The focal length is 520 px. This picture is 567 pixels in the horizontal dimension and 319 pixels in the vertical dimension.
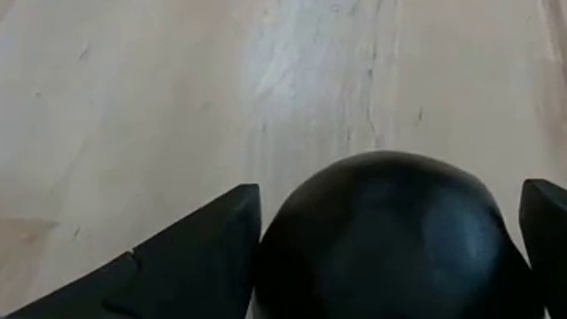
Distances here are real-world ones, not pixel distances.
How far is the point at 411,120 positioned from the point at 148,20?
0.093 metres

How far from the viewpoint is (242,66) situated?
0.168 metres

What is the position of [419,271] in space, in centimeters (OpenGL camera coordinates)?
(2.3, -1.8, -8.6)

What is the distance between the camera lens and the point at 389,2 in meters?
0.181

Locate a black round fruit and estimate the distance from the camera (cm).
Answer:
[395,263], 8.7 cm

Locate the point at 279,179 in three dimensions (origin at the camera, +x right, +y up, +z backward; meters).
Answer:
(-0.001, -0.005, -0.148)

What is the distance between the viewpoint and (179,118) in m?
0.158

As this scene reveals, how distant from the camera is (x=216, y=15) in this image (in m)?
0.179

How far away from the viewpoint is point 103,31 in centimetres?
17.6

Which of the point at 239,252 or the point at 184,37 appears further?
the point at 184,37

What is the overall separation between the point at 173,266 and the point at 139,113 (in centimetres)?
9.5

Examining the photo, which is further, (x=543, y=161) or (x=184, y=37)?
(x=184, y=37)

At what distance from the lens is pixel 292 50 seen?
17.1cm

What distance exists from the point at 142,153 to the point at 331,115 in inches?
2.16

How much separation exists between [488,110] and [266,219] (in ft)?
0.253

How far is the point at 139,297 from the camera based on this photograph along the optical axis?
6.6 centimetres

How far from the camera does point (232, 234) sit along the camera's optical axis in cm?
8.9

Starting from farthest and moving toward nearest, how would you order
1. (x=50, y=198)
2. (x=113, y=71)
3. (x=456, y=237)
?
(x=113, y=71) → (x=50, y=198) → (x=456, y=237)
